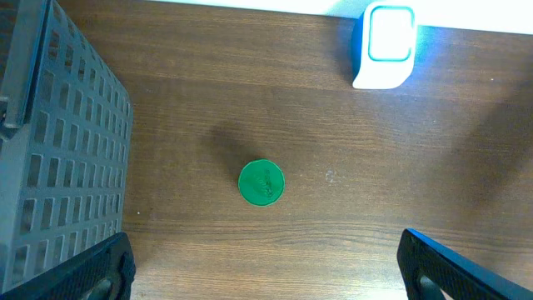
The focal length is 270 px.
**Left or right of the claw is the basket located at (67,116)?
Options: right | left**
left

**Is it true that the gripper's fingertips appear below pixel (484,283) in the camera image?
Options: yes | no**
no

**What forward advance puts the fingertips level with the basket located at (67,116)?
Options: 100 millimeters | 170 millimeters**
170 millimeters

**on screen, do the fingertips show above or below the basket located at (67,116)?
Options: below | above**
below

